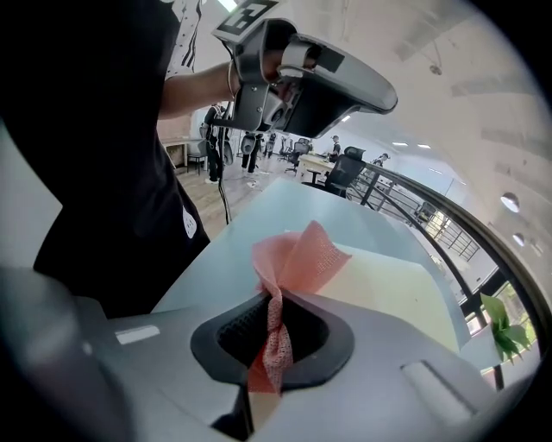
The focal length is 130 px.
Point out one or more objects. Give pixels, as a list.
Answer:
- board (392,289)
- cloth (293,264)

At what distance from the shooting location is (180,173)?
2521 millimetres

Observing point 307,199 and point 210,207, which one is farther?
point 210,207

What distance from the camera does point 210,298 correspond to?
5.77 inches

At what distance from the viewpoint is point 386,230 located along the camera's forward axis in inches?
18.27

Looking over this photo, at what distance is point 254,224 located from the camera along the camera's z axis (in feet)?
0.973

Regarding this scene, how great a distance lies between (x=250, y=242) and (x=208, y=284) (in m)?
0.111

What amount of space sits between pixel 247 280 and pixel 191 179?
2.892 metres

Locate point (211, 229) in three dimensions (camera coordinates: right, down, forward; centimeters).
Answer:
(-73.7, 6.7, 141.4)

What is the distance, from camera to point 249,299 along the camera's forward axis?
0.272ft

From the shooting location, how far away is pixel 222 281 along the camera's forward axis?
17.0 cm

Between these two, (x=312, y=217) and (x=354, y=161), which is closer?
(x=312, y=217)

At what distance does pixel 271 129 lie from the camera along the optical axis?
0.139 m

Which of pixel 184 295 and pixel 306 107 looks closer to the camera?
pixel 306 107

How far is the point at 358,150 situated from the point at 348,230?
1.727 meters

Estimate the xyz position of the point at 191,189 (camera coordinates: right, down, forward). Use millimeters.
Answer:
(-1487, -604, 2044)

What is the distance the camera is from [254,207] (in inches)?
14.08

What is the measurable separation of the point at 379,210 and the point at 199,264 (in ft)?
12.847
